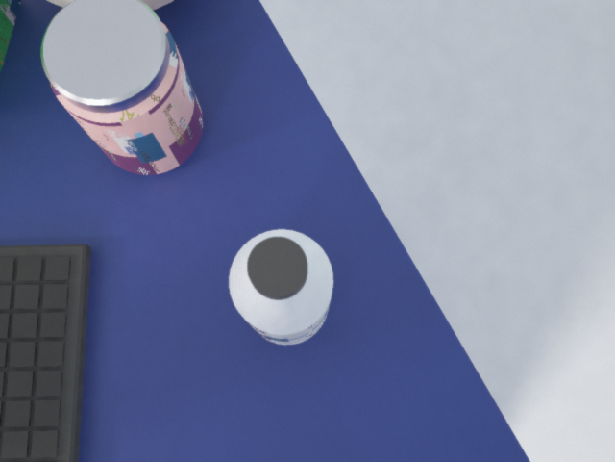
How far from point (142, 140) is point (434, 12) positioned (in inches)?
38.08

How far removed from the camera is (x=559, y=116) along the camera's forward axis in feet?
3.900

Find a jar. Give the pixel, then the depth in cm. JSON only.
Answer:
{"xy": [123, 83], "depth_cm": 36.3}

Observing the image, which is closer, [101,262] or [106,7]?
[106,7]

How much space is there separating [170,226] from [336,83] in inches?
31.54

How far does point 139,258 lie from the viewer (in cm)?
46.2

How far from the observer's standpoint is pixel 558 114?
1.190 metres

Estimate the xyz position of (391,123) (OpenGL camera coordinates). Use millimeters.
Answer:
(153, 195, -1187)

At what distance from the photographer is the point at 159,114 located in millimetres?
392

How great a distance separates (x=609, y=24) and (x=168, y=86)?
3.654 ft

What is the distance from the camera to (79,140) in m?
0.484

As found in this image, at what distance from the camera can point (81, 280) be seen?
445 millimetres

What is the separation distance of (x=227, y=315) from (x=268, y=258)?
0.477 feet

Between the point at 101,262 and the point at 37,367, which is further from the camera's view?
the point at 101,262

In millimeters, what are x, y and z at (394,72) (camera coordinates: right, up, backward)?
(162, 294, -1211)

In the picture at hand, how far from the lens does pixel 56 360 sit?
1.408 ft

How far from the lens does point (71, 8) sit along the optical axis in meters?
0.374

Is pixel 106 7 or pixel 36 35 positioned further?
pixel 36 35
